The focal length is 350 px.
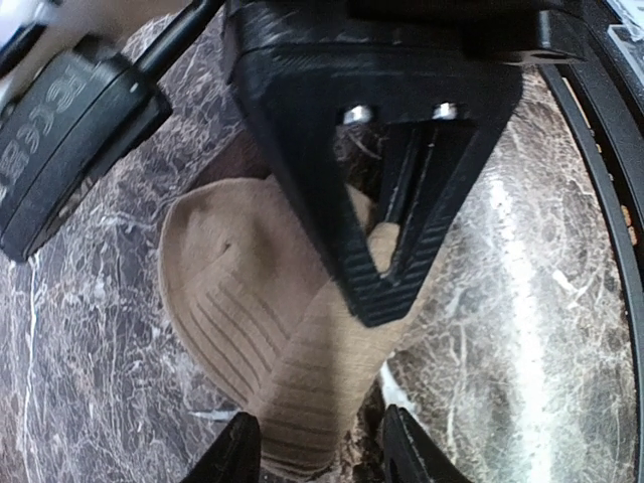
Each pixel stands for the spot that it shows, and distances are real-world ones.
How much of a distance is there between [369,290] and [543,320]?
6.8 centimetres

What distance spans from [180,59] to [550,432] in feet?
0.919

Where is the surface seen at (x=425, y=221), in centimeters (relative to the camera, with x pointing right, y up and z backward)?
(2.9, 0.6, -8.8)

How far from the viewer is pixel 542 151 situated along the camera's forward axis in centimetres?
11.6

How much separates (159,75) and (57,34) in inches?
1.03

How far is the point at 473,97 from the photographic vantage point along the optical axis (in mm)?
66

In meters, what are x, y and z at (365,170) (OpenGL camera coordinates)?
(0.021, 0.029, -0.137)

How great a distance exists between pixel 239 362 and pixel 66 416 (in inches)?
5.59

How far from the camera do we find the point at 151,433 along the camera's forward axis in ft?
0.444

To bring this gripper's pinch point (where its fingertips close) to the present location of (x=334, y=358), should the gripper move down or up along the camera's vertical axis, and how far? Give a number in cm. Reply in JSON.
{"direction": "up", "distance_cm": 1.7}

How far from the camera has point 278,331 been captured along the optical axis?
0.116 meters

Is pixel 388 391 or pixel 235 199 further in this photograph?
pixel 235 199

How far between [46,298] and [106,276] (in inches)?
2.75

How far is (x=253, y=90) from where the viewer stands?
0.053 m

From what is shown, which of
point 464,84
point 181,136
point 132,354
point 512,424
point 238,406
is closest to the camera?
point 464,84

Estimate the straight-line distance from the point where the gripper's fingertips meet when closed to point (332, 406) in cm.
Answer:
0.9

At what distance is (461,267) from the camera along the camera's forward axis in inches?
4.58

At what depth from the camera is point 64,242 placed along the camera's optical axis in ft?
0.620

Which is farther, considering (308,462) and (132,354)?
(132,354)

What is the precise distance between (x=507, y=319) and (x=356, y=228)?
70 mm

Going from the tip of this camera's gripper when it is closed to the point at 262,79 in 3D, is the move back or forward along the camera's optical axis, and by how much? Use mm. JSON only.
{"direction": "back", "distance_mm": 39}

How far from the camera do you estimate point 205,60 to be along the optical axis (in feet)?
0.622

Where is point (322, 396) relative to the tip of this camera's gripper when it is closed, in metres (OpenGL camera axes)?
(0.001, 0.005, -0.008)

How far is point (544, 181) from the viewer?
0.371ft

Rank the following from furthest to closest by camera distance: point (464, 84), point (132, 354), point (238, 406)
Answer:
point (132, 354)
point (238, 406)
point (464, 84)

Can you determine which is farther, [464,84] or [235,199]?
[235,199]

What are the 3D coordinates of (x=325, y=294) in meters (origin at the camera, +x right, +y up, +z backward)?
(0.004, -0.016, -0.105)
